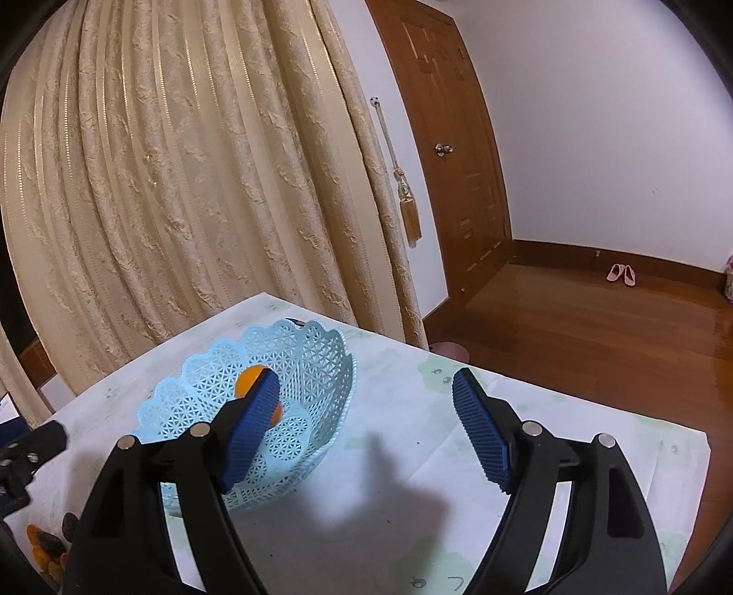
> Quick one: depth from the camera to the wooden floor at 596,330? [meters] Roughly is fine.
1.13 m
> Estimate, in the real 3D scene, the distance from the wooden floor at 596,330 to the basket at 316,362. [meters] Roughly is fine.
1.58 m
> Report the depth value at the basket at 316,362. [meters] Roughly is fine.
0.25 m
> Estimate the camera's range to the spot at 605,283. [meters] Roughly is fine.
1.43 m
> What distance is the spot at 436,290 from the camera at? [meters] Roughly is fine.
1.46 m
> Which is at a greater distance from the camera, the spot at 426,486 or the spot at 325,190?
the spot at 325,190
